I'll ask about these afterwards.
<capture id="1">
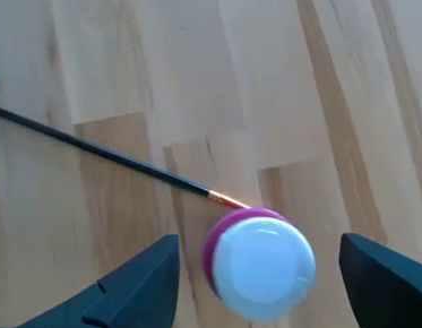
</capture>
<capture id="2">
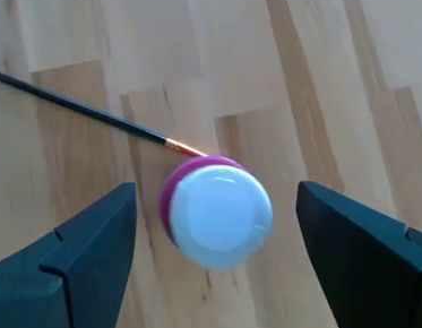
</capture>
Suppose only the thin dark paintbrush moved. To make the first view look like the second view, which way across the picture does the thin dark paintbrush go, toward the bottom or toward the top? Toward the top.
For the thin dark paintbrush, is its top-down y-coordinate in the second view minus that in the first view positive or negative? Negative.
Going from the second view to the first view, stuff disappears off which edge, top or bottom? Bottom.
